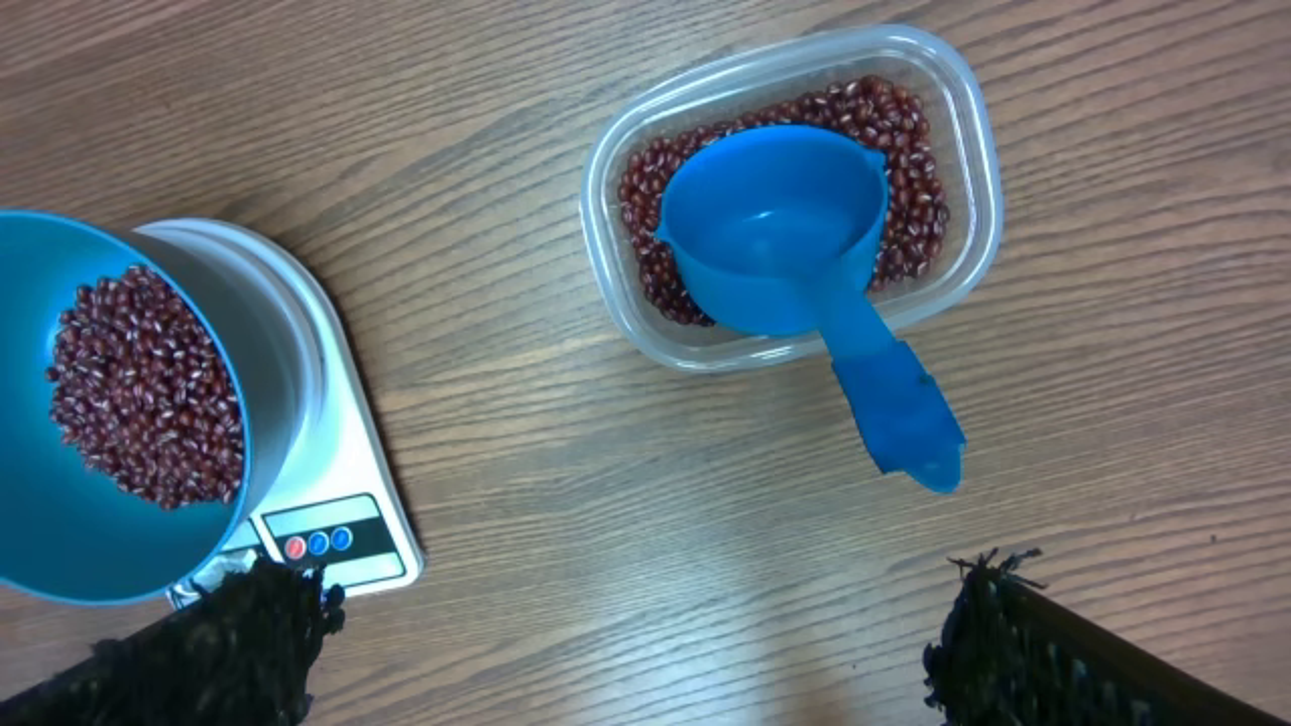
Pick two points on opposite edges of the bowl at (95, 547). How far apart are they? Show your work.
Actual size ≈ 15.3 cm
Edges: (151, 238), (151, 595)
Size in the image = 595 - 238 = 357 px
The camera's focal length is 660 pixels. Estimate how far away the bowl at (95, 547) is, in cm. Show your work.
Distance from the camera = focal length × actual size / size in the image = 660 × 15.3 / 357 = 28.3 cm
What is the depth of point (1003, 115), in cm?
31.0
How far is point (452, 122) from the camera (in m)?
0.329
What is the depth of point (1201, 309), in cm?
32.0
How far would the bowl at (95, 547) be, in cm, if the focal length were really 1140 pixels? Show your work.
Distance from the camera = focal length × actual size / size in the image = 1140 × 15.3 / 357 = 48.9 cm
